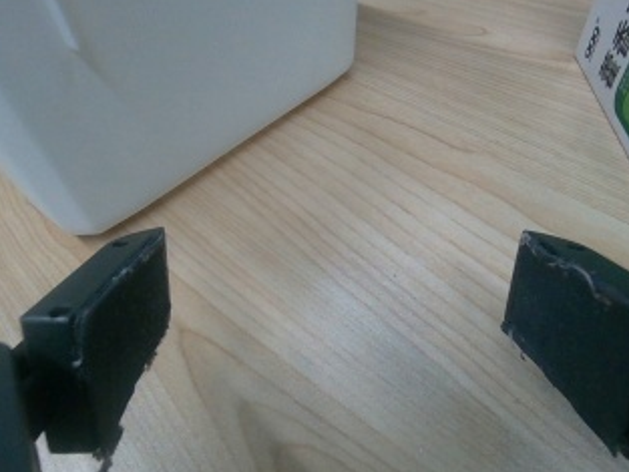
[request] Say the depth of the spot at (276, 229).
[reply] About 15.8cm from the camera.
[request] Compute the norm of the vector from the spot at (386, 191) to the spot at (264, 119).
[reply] Best guess: 6.2cm.
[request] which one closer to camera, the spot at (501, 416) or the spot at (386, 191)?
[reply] That's the spot at (501, 416).
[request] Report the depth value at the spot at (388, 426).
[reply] I'd say 11.3cm.
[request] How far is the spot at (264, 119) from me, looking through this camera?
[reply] The camera is 18.6cm from the spot at (264, 119).
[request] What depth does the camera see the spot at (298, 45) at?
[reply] The spot at (298, 45) sits about 17.8cm away.
